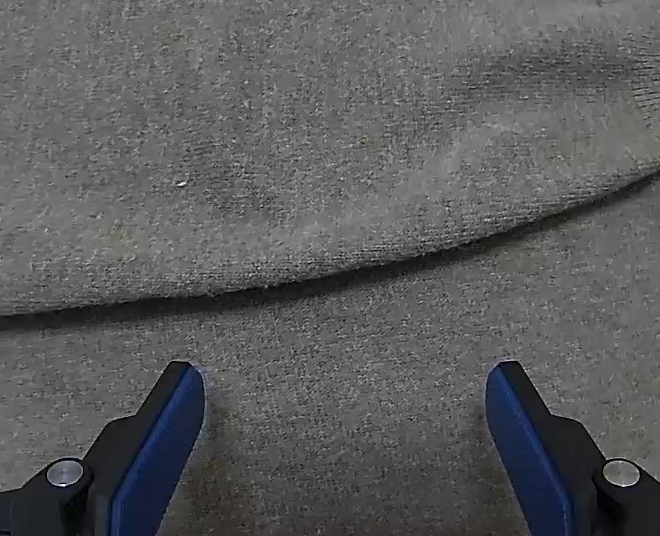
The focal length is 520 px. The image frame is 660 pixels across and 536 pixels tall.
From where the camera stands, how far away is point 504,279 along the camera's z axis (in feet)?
0.449

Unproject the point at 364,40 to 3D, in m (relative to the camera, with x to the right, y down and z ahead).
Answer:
(0.010, -0.068, 0.144)

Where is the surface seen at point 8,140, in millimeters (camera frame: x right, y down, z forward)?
(-102, -38, 136)

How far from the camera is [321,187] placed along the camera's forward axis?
0.138 meters

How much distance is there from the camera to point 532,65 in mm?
144

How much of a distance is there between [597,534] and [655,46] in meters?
0.167

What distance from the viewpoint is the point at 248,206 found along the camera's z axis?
0.136 metres

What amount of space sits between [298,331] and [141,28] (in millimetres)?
105

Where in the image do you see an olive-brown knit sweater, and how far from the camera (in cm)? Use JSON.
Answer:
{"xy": [308, 100], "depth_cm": 14.1}

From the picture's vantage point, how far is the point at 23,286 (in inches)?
4.93

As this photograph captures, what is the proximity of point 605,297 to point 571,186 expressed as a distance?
3.4 centimetres

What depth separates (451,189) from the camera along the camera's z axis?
136 mm

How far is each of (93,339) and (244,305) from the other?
43 millimetres

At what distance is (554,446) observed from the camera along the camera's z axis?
83mm

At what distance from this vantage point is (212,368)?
128mm
